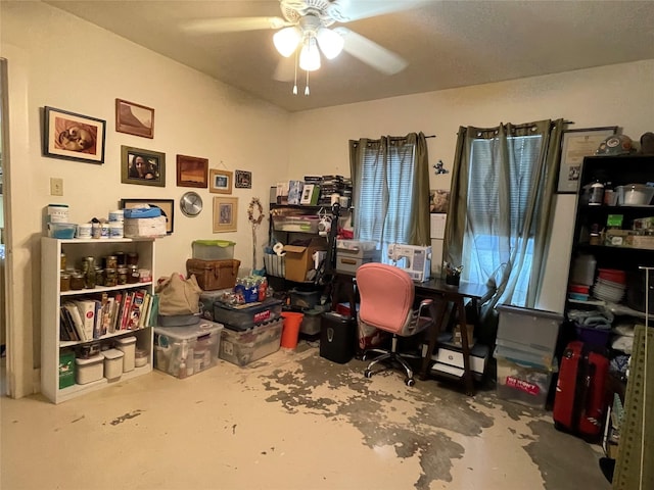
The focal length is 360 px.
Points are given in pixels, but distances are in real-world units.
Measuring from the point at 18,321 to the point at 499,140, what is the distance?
3775 millimetres

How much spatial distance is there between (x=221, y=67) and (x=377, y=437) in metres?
3.09

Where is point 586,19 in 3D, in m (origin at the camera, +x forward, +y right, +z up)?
(2.08, 1.51, 1.31)

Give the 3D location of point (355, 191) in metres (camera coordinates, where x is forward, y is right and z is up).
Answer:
(3.77, 0.30, 0.56)

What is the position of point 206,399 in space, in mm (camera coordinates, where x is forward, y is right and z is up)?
(2404, -807, -1040)

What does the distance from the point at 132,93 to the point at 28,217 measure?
119cm

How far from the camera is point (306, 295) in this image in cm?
369

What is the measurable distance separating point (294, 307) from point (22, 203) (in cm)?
234

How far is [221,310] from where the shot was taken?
3.14 metres

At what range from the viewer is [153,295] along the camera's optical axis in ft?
8.95

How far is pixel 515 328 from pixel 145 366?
278 centimetres

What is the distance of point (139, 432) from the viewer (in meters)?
2.01

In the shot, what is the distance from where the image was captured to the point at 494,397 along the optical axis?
2666 mm

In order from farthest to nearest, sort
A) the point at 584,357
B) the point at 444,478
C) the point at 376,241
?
1. the point at 376,241
2. the point at 584,357
3. the point at 444,478

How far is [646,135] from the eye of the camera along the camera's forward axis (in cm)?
237

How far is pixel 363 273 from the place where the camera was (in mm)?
2754

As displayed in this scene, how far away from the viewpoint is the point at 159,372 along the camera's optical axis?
2771mm

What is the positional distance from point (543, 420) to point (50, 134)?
3.74 metres

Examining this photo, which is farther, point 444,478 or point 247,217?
point 247,217

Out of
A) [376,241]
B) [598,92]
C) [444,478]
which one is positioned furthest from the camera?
[376,241]

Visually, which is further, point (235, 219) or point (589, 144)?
point (235, 219)

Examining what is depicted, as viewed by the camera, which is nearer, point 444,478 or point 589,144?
point 444,478

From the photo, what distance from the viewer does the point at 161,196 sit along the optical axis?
3.07 m
